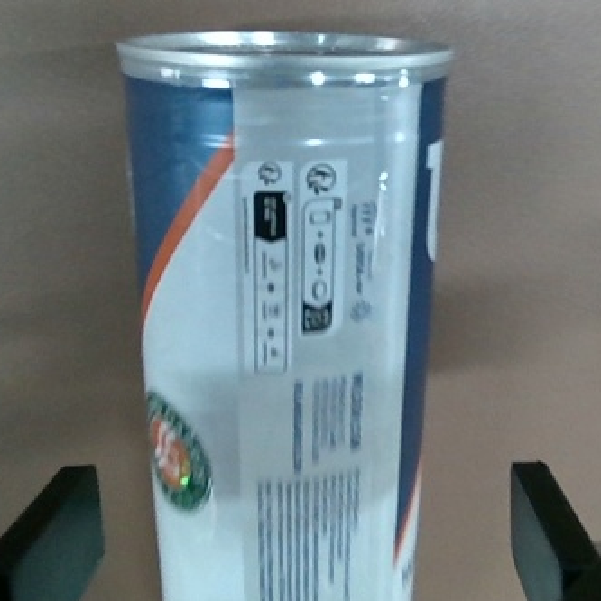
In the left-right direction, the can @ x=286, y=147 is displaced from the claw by 0.2 cm to the left.
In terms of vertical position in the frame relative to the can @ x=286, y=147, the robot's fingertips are further down.
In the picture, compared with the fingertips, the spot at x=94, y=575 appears lower.
